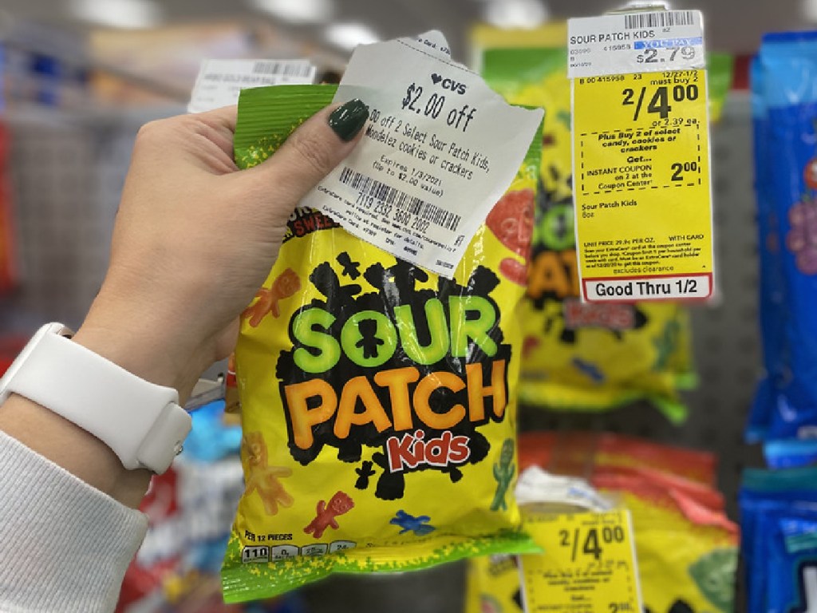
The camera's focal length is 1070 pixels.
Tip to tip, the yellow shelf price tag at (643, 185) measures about 0.109 m.
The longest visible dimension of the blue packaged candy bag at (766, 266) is 0.245 m.
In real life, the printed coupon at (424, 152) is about 0.114 m long.
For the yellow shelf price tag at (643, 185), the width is 0.065 m.
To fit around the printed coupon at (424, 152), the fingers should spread 0.079 m.
